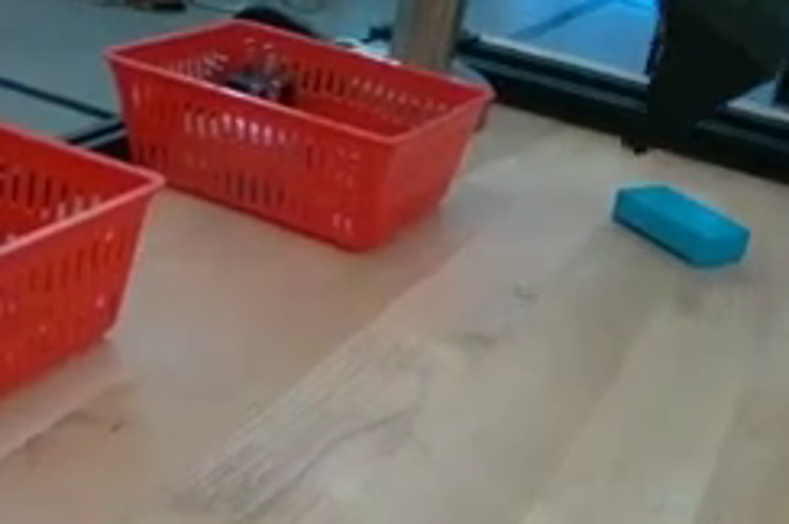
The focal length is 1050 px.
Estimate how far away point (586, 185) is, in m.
0.581
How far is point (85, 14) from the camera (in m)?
3.721
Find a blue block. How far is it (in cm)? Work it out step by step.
Location: (687, 228)
Opposite edges: (617, 192), (740, 257)
Apparent size = √((740 - 617)² + (257 - 192)²) = 139 px
Physical size ≈ 7.0 cm
Depth = focal length · physical size / apparent size = 1050 · 7.0 / 139 = 52.9 cm
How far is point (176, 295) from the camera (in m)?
0.404
